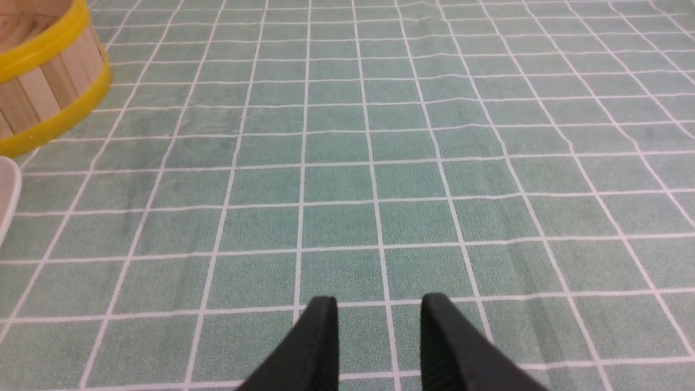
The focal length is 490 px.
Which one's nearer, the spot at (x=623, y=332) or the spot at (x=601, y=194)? The spot at (x=623, y=332)
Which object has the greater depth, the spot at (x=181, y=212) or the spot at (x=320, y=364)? The spot at (x=181, y=212)
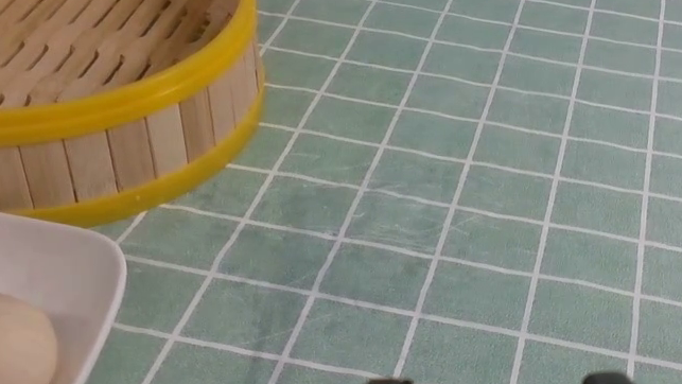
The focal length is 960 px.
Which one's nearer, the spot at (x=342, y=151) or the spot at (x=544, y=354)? The spot at (x=544, y=354)
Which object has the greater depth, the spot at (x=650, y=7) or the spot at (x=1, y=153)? The spot at (x=650, y=7)
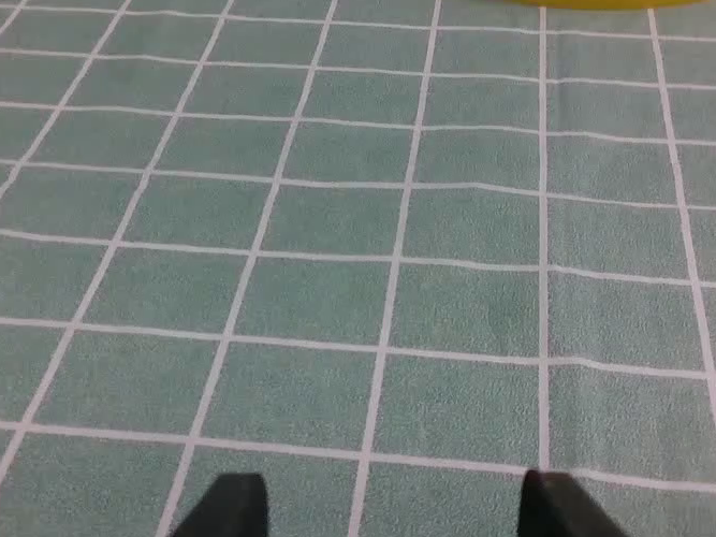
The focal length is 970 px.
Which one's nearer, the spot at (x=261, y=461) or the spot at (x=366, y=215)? The spot at (x=261, y=461)
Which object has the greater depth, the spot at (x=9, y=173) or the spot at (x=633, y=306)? The spot at (x=9, y=173)
